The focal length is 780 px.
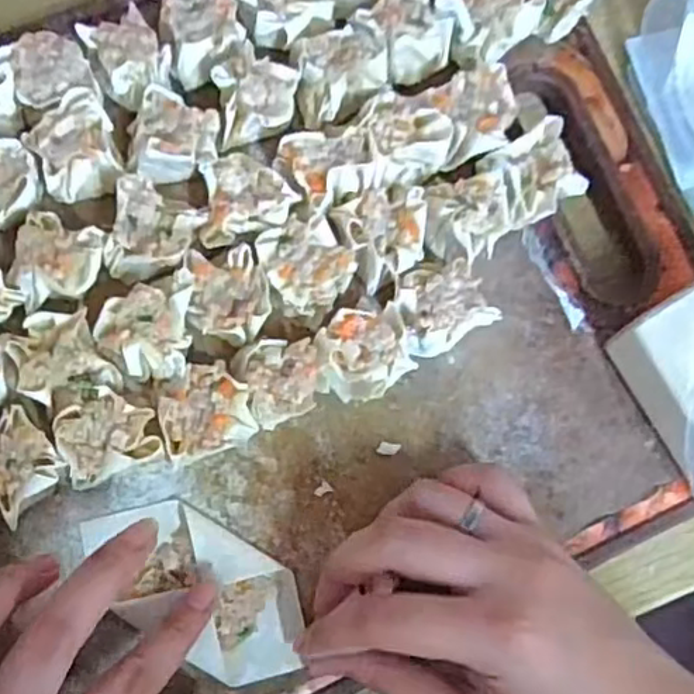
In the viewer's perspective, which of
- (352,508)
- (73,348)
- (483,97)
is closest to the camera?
(73,348)

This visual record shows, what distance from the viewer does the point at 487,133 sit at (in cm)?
35.0

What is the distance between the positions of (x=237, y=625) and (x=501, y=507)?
11.1 centimetres

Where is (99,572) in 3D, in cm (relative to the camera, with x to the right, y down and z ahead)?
(-8.0, 7.2, 23.6)

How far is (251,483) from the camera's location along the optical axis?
30.7cm

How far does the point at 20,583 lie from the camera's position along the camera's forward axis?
0.233 meters

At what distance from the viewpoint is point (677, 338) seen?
0.339 metres

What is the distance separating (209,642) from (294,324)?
0.434ft

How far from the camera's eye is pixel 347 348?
1.018ft

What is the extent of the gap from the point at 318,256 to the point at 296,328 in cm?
3.1

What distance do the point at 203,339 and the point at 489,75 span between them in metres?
0.159

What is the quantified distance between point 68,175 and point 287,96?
0.304ft

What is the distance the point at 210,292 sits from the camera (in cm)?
30.3

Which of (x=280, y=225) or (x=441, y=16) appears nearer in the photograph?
(x=280, y=225)

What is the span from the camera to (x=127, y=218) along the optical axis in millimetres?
301

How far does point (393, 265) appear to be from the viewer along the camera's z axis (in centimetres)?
32.6

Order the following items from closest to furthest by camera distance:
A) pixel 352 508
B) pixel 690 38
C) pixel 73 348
1. pixel 73 348
2. pixel 352 508
3. pixel 690 38

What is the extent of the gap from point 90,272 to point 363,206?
11.1 centimetres

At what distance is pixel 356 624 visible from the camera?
259mm

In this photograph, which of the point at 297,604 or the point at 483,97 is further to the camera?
the point at 483,97

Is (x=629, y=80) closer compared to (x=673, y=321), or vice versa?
(x=673, y=321)

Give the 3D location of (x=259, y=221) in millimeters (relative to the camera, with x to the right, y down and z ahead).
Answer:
(-36, -47, 318)

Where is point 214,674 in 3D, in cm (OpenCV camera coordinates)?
(-5.0, 12.3, 27.5)
